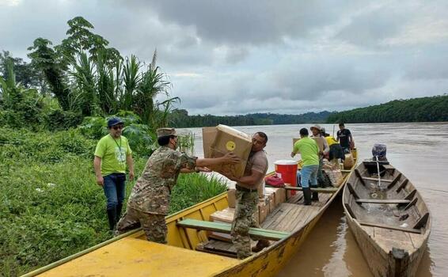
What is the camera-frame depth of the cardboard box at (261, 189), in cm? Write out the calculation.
Edges: (261, 182), (260, 198)
True size across the line of sight ~ 30.2 cm
Apparent size = sqrt((261 - 260)**2 + (198 - 182)**2) = 16 px
Focal length ~ 310 px
Distance from the camera = focal length * true size / apparent size = 310 * 30.2 / 16 = 585.1 cm
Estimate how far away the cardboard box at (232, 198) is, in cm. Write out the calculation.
Edges: (231, 188), (231, 208)
True size across the line of sight ~ 33.2 cm
Apparent size = 208 - 188 = 20 px
Distance from the camera = focal length * true size / apparent size = 310 * 33.2 / 20 = 514.6 cm
